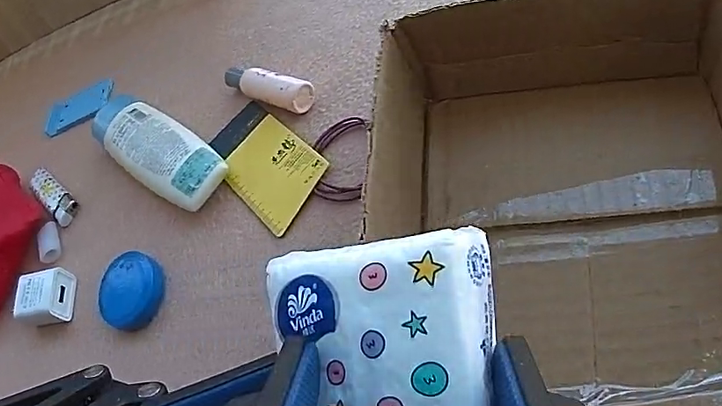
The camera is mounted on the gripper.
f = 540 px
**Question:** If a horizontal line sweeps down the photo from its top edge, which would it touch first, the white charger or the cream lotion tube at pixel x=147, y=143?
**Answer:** The cream lotion tube.

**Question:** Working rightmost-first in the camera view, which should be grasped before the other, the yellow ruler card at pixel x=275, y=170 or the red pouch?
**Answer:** The yellow ruler card.

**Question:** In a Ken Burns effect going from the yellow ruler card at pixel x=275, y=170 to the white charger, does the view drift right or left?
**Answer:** Left.

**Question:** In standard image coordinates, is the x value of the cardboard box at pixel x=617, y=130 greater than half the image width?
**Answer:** Yes.

